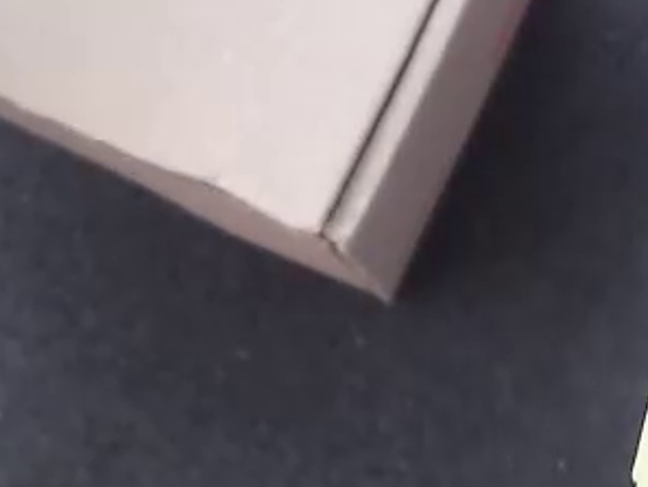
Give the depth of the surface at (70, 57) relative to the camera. 26.9 centimetres
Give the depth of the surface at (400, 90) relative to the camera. 25.4 centimetres
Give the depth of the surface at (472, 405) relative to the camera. 32.7 centimetres
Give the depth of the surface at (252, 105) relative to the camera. 25.6 centimetres
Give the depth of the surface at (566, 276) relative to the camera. 32.9 centimetres
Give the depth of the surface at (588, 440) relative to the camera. 32.0 centimetres
